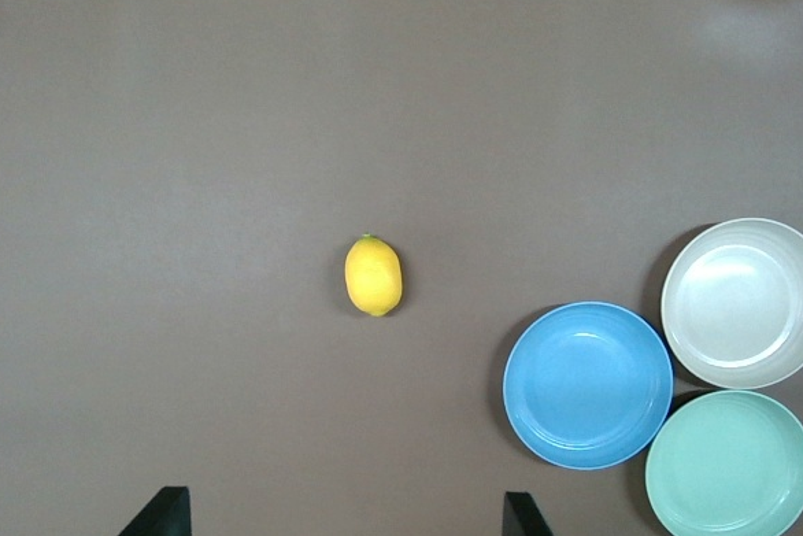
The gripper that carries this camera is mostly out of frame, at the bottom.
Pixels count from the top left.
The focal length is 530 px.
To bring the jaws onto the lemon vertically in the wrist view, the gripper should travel 85 mm up.
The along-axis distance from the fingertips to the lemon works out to 417 mm.
